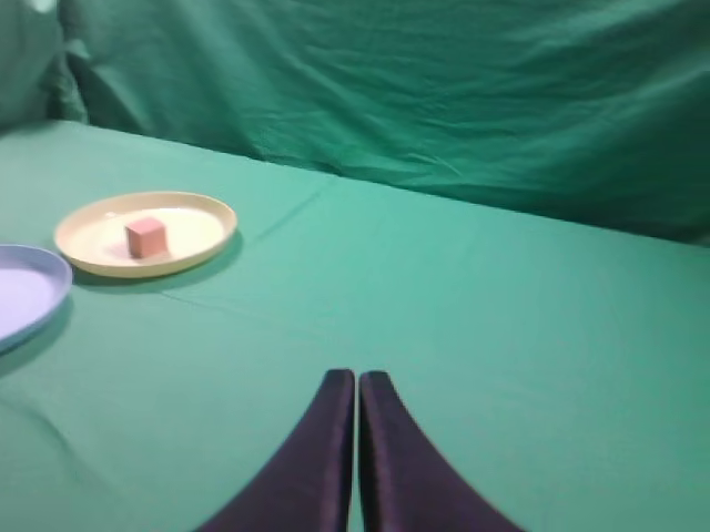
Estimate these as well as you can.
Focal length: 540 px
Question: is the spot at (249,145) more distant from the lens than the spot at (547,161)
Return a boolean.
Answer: True

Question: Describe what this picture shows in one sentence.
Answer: A robot's dark gripper points over a green cloth-covered surface, with a small pinkish block on a round cream dish and part of a pale purple-blue dish at the left.

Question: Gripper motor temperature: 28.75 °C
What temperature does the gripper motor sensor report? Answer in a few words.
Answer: 28.75 °C

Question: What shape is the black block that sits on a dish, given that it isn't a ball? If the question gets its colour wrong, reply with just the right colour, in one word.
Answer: Pink

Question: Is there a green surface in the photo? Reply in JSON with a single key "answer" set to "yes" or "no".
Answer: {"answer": "yes"}

